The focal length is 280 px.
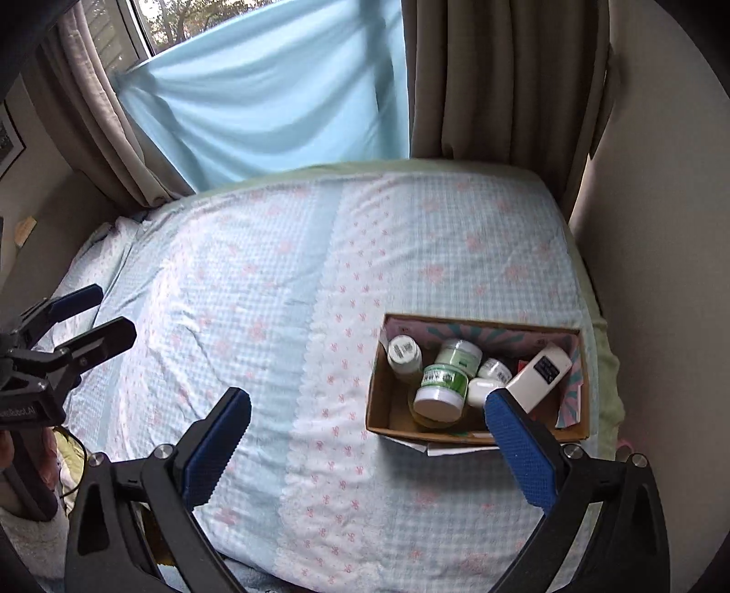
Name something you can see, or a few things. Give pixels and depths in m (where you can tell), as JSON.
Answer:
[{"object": "pale green tub", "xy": [459, 356], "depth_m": 0.388}, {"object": "blue sheet", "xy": [274, 101], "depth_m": 0.764}, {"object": "green-label jar", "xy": [440, 388], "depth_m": 0.342}, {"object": "little white case", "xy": [482, 391]}, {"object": "white bottle", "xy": [404, 351], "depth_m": 0.368}, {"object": "bed", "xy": [274, 297], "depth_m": 0.583}]

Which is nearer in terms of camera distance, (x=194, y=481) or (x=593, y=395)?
(x=194, y=481)

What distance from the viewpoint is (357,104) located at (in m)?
0.780

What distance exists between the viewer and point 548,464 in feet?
0.205

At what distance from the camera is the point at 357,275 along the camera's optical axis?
0.570 metres

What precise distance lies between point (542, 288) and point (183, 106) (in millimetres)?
1378

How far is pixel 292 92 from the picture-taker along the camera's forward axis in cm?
73.9

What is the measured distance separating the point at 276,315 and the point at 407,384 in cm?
30.0

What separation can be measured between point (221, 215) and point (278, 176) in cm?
22.1

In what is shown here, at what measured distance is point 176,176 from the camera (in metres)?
1.007

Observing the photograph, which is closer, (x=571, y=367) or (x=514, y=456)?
(x=514, y=456)

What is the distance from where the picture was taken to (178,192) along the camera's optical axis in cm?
103.7

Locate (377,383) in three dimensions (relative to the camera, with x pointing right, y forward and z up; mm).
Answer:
(16, 376, -99)

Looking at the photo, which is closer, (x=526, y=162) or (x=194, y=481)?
(x=194, y=481)

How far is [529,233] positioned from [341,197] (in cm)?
47.8

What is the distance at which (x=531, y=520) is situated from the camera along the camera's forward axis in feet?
0.942

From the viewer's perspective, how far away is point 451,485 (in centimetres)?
35.0

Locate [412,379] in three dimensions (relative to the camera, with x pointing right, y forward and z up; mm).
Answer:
(68, 399, -100)
